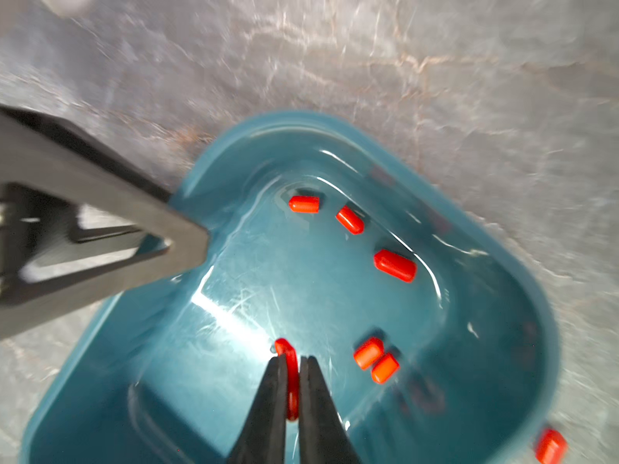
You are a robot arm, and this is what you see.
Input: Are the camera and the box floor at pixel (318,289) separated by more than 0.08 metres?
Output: yes
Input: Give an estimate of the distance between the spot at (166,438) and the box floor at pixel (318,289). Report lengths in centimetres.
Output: 15.2 centimetres
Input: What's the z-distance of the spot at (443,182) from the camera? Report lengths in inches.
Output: 6.4 inches
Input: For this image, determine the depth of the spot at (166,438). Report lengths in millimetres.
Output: 183 millimetres
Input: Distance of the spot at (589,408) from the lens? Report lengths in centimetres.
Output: 17.1 centimetres
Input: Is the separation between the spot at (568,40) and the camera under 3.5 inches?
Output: no
